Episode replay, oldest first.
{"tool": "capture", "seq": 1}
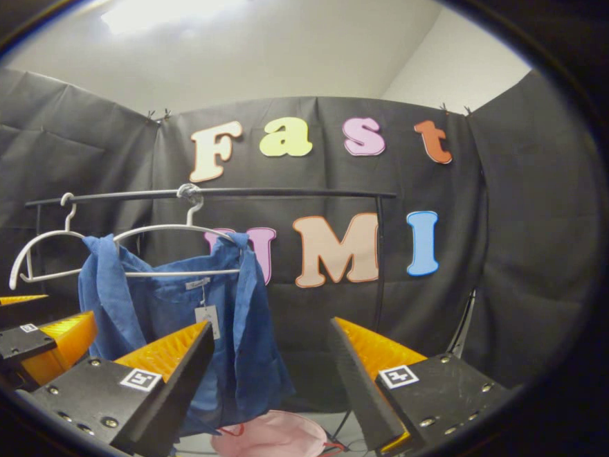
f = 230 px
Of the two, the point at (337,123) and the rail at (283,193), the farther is the point at (337,123).
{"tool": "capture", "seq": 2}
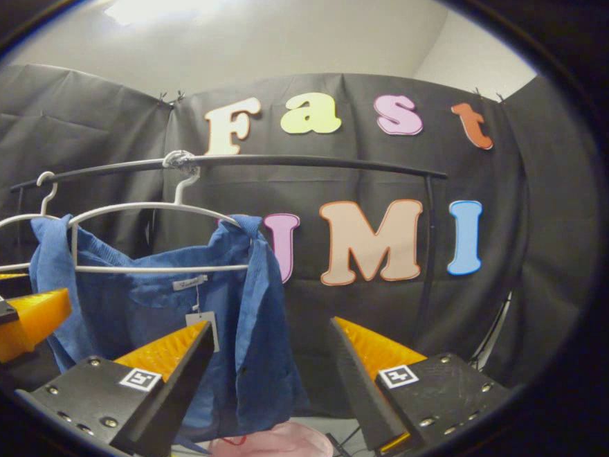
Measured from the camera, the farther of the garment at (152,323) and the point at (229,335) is the point at (229,335).
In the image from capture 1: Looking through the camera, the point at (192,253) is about 86.3 cm away.
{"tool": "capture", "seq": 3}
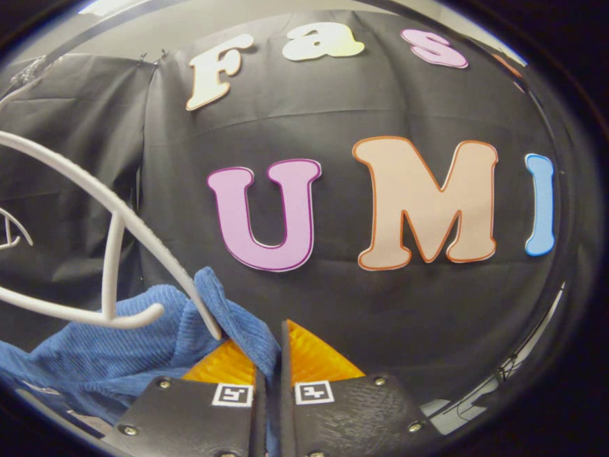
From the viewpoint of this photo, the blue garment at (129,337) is 9.8 cm away.
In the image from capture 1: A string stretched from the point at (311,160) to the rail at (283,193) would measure 51.1 cm.
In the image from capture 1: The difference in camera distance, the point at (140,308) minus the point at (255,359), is -16.6 cm.
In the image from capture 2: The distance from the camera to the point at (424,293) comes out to 39.9 cm.
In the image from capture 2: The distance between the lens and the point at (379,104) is 75.2 cm.
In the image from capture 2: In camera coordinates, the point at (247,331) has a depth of 29.7 cm.
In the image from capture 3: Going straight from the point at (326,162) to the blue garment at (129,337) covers 45.5 cm.
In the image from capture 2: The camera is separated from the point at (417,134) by 70.6 cm.
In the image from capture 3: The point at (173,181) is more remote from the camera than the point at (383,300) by 11.3 cm.
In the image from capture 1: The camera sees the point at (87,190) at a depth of 52.1 cm.
